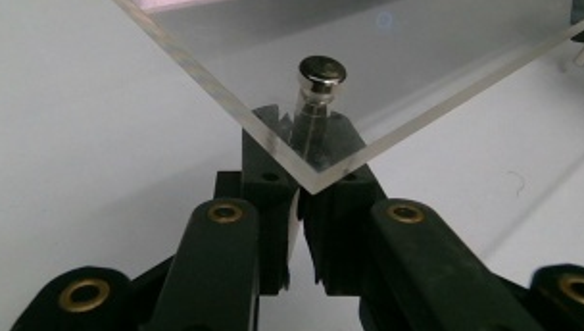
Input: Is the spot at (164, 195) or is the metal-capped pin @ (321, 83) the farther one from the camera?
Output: spot at (164, 195)
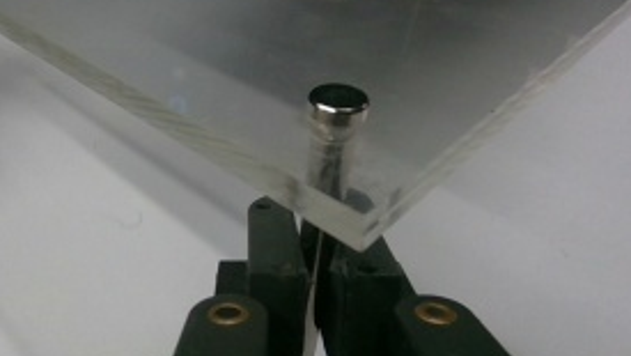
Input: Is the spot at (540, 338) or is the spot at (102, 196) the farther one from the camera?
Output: spot at (102, 196)
